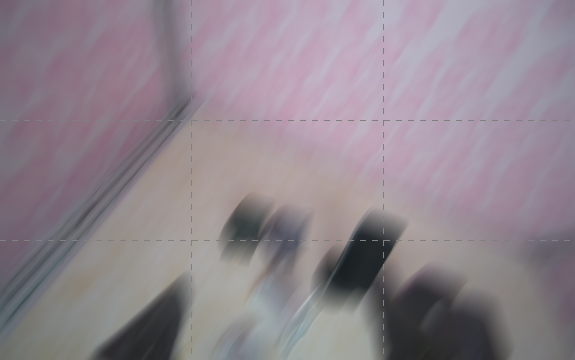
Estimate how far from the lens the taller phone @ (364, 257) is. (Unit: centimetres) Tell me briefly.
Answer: The depth is 34.5 centimetres.
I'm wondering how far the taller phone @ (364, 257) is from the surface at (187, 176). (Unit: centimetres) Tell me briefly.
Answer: The distance is about 40.3 centimetres.
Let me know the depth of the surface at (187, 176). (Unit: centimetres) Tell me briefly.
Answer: 46.9 centimetres from the camera.
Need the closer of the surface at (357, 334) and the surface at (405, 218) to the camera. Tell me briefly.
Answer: the surface at (357, 334)
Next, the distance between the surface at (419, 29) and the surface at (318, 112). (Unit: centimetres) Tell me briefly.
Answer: It comes to 24.1 centimetres.
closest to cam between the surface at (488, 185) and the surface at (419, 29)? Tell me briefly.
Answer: The surface at (419, 29) is in front.
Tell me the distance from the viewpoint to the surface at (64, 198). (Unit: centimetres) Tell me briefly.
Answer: I'd say 38.6 centimetres.
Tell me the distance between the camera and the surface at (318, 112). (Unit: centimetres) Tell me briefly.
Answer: 52.7 centimetres or so.
